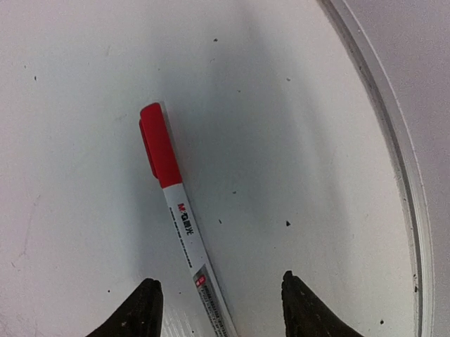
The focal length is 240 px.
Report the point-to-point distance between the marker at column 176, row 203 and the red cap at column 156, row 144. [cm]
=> 3.1 centimeters.
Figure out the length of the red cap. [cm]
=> 4.2 centimeters.
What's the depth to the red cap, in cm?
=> 11.7 centimeters.
